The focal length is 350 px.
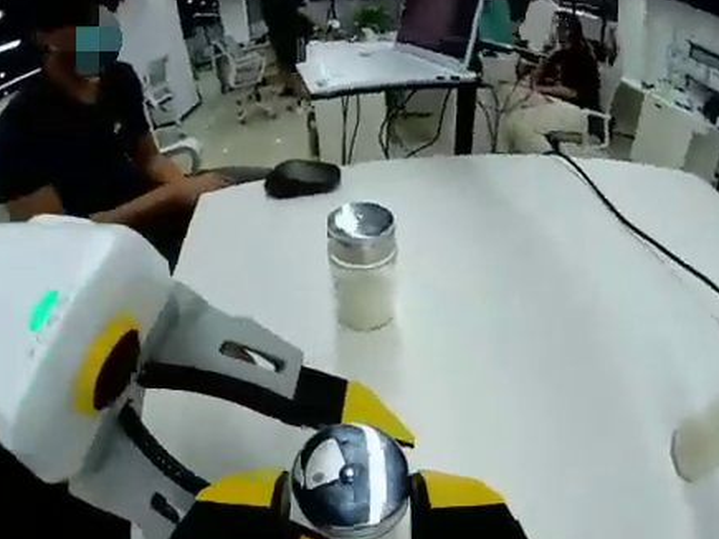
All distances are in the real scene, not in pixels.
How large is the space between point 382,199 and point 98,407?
15.32 inches

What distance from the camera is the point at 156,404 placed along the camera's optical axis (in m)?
0.223

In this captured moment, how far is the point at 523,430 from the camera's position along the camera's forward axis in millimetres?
198

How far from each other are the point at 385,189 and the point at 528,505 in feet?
1.238

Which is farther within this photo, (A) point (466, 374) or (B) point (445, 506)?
(A) point (466, 374)

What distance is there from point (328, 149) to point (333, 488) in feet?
6.646

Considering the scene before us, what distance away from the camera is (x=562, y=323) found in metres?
0.265

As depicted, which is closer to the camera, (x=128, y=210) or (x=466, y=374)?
(x=466, y=374)

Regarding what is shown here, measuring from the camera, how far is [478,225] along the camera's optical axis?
373mm

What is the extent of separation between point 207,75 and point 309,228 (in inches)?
229.34

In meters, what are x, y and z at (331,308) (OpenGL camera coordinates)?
(-0.024, -0.032, -0.290)

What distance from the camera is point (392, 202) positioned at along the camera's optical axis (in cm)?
41.3

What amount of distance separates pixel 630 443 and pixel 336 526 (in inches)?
9.00

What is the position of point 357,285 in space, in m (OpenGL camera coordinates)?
(-0.001, -0.011, -0.238)

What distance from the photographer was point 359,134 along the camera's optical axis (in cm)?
187.5

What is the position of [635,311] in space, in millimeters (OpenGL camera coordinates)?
(278, -31, -268)

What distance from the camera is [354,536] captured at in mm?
96

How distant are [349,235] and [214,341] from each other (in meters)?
0.116

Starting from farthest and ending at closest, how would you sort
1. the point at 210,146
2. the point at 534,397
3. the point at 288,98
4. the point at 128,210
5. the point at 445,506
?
the point at 288,98
the point at 210,146
the point at 128,210
the point at 534,397
the point at 445,506

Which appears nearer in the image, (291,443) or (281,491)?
(281,491)

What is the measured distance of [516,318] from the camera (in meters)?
0.272

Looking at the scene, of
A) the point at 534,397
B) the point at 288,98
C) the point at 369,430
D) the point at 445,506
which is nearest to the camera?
the point at 445,506

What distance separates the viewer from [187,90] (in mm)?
3952
